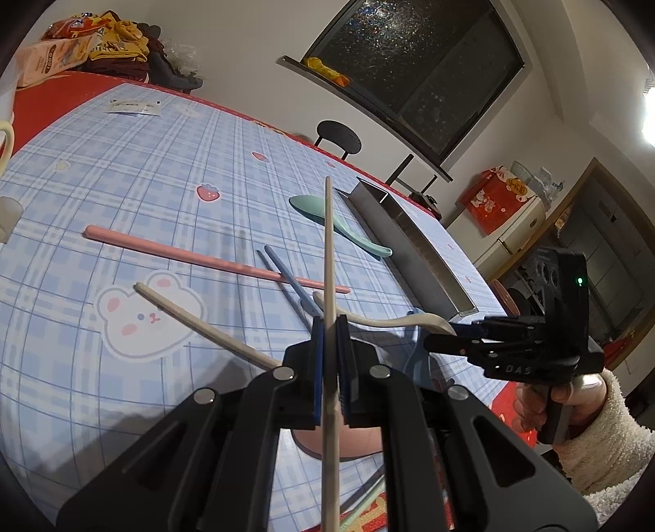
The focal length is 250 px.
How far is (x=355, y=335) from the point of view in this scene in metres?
0.20

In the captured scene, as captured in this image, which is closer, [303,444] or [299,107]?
[303,444]

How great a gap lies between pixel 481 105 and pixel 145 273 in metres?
2.31

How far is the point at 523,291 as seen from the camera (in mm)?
2864

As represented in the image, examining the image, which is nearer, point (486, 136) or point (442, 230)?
point (442, 230)

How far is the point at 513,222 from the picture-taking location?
155.4 centimetres

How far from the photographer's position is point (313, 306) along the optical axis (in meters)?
0.20

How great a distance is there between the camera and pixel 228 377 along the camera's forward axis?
120mm

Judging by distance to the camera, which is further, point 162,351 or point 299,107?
point 299,107

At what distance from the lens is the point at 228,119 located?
394 millimetres

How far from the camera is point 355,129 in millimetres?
1311

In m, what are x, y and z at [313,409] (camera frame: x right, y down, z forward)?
(-0.004, 0.045, 0.068)

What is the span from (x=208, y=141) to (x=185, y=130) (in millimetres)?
42

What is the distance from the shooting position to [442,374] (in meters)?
0.23

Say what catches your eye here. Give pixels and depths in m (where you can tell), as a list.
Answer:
- cream chopstick [328,262]: 0.141 m
- pink chopstick [213,262]: 0.164 m
- box [62,53]
- green spoon [340,225]: 0.315 m
- chair [338,137]: 1.134 m

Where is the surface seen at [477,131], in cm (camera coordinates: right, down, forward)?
(120.8, -105.2, 156.4)

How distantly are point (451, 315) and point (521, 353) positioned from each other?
0.425 feet

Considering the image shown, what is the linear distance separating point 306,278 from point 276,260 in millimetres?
32
